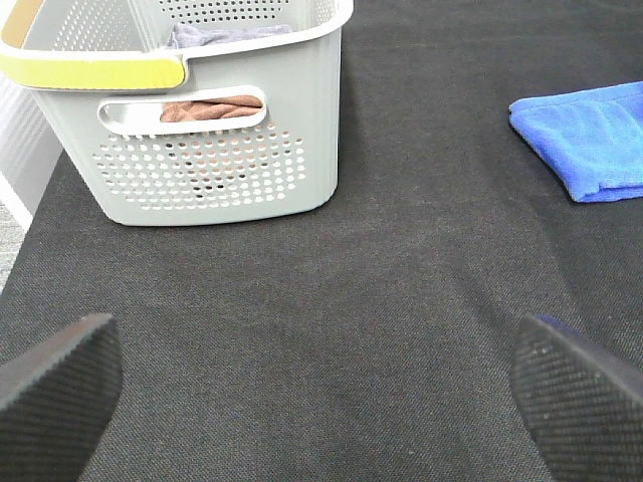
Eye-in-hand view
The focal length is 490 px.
Please report the distance between the fingertips and the towel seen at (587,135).
A) 231 mm
B) 439 mm
C) 832 mm
D) 122 mm
B
pointing line of jaws within 28 mm of the grey perforated plastic basket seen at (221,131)
A) No
B) Yes
A
What is the remaining forward travel for the fingers to reach the grey perforated plastic basket?
A) 513 mm
B) 252 mm
C) 1047 mm
D) 2135 mm
B
